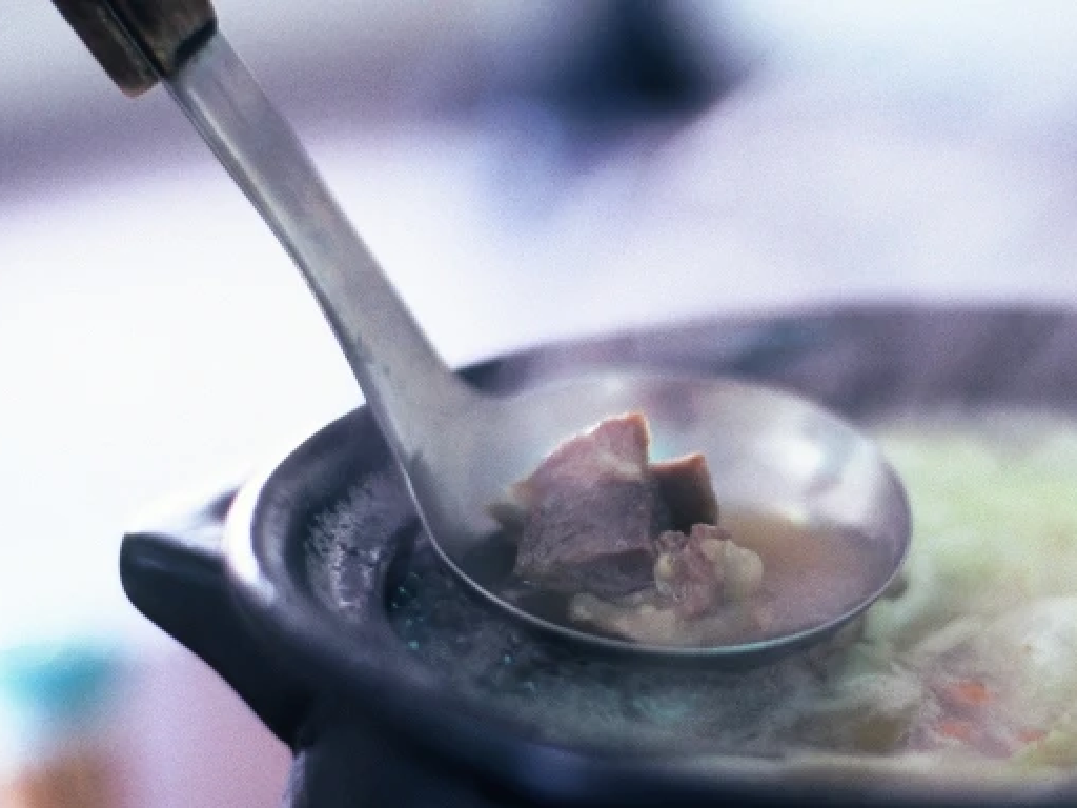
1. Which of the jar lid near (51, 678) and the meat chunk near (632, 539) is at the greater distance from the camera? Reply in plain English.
Seen from the camera, of the jar lid near (51, 678) and the meat chunk near (632, 539) the further one is the jar lid.
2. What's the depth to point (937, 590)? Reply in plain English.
Looking through the camera, point (937, 590) is about 20.7 in away.
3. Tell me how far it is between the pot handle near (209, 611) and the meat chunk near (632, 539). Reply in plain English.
The vector from the pot handle near (209, 611) to the meat chunk near (632, 539) has a length of 3.3 in.
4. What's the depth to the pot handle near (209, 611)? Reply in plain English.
The camera is separated from the pot handle near (209, 611) by 17.9 in.
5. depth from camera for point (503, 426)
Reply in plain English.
From the lens, point (503, 426) is about 20.9 in away.
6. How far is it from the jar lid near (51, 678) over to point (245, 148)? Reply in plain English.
The distance of the jar lid near (51, 678) from point (245, 148) is about 8.2 in.
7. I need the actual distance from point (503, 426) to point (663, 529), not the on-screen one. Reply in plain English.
A string stretched from point (503, 426) to point (663, 529) would measure 2.2 in.
